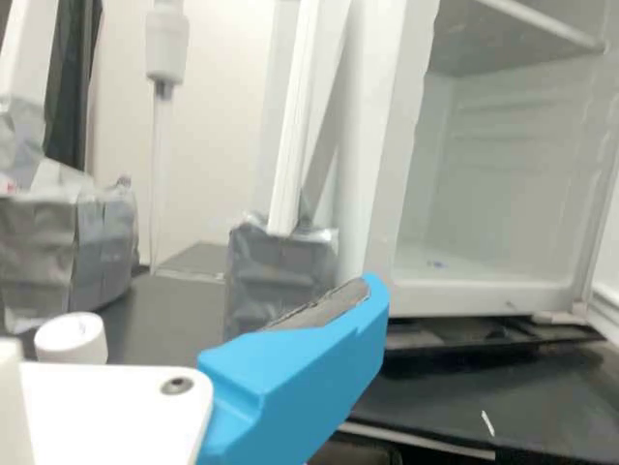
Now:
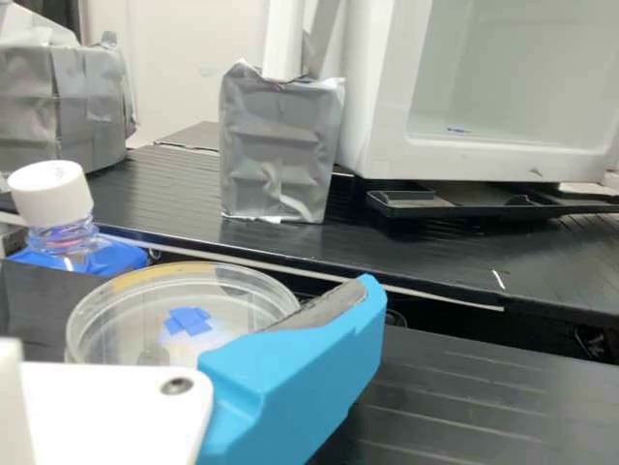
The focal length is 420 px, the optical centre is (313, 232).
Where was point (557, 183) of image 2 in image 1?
[530, 315]
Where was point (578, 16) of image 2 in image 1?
[531, 168]
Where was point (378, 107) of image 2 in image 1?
[367, 255]
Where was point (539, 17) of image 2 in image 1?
[498, 166]
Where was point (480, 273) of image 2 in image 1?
[470, 417]
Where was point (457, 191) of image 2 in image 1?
[443, 327]
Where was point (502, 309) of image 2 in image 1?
[493, 456]
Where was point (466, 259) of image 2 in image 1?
[456, 399]
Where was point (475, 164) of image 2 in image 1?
[455, 300]
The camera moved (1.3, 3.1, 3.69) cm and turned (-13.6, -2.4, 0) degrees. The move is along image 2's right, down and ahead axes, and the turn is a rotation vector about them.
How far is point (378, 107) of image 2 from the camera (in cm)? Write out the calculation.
Same point in image 1: (367, 255)
Lens distortion: small
Without the rotation = (367, 255) rotated by (13.6, 2.4, 0) degrees = (386, 154)
Disparity in y = 154 − 107 = 47 px
Pixels from centre = 154 − 232 = -78 px
Depth = (focal length × move down − pixels from centre × move ahead) / disparity = (420 × 3.1 − (-78) × 3.69) / 47 = (1302 − (-287.82)) / 47 = 1589.82 / 47 = 33.8 cm
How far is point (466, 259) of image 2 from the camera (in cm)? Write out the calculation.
Same point in image 1: (456, 399)
Lens distortion: small
Without the rotation = (456, 399) rotated by (13.6, 2.4, 0) degrees = (466, 293)
Disparity in y = 293 − 259 = 34 px
Pixels from centre = 293 − 232 = 61 px
Depth = (focal length × move down − pixels from centre × move ahead) / disparity = (420 × 3.1 − 61 × 3.69) / 34 = (1302 − 225.09) / 34 = 1076.91 / 34 = 31.7 cm
